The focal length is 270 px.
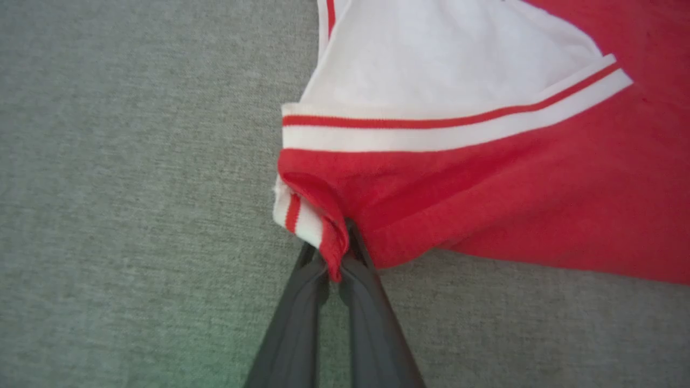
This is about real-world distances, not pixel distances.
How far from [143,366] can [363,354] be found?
80 mm

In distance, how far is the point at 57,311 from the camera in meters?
0.088

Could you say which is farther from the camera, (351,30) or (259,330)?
(351,30)

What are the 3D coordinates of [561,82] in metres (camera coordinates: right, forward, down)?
(0.103, 0.123, -0.050)

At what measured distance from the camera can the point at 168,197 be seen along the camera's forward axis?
10.2 centimetres

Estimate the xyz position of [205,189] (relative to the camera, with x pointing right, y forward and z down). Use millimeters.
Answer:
(-54, 104, 1)

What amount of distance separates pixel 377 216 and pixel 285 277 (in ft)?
0.131

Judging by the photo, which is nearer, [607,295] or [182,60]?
[607,295]

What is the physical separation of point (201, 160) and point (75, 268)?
0.191 ft

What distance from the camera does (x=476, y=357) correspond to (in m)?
0.094

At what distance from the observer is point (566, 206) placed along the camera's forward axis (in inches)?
4.09

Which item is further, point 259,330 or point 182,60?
point 182,60

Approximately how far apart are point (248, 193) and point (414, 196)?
0.064 metres

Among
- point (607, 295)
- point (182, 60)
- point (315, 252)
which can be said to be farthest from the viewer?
point (182, 60)

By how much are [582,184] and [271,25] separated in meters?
0.162

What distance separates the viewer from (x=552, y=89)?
12.1 centimetres

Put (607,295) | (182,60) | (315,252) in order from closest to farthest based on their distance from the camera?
(315,252) < (607,295) < (182,60)

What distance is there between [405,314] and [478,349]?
0.029m

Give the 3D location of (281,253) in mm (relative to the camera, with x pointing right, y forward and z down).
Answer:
(-23, 98, 24)

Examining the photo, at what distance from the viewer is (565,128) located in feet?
0.376

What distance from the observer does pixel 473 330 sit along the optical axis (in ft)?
0.316

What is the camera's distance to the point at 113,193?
0.332ft

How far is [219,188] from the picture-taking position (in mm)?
104
